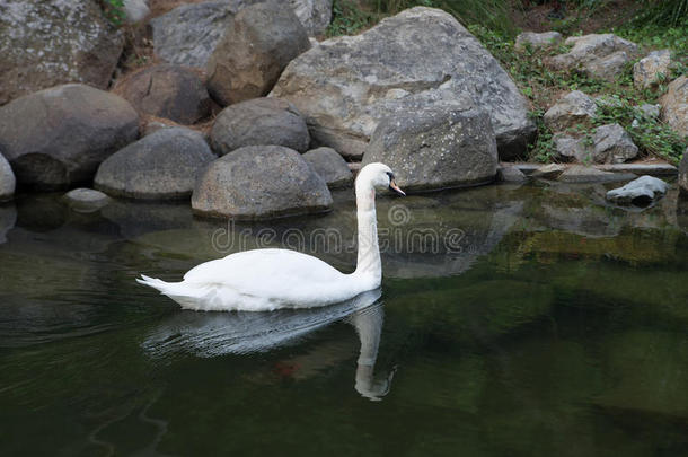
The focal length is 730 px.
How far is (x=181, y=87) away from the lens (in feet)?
34.1

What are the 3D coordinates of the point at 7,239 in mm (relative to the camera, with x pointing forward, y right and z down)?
(6344, -2940, 98)

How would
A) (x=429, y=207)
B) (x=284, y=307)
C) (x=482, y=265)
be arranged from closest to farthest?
1. (x=284, y=307)
2. (x=482, y=265)
3. (x=429, y=207)

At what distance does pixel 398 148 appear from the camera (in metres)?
8.67

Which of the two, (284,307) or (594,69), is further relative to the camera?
(594,69)

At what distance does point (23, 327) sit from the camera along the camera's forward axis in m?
4.16

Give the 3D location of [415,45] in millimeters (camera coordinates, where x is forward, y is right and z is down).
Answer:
(10523, 1037, -2647)

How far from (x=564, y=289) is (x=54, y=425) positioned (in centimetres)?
336

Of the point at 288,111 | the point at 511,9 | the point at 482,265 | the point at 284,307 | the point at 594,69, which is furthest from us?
the point at 511,9

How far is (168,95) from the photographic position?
33.9 feet

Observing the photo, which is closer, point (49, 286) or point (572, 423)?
point (572, 423)

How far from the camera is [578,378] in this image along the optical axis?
3.58m

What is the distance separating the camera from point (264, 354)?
3906mm

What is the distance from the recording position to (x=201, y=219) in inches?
287

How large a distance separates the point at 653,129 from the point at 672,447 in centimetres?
769

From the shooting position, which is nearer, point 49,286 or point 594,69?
point 49,286

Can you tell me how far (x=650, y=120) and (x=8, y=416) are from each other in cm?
902

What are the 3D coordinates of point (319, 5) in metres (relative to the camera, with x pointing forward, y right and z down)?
(12.32, -0.41, -3.79)

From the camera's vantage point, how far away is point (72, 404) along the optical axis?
3.29 metres

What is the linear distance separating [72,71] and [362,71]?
4.26 metres

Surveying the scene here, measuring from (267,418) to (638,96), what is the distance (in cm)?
909

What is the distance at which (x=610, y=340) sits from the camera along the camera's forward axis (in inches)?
160

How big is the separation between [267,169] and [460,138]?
2.56m
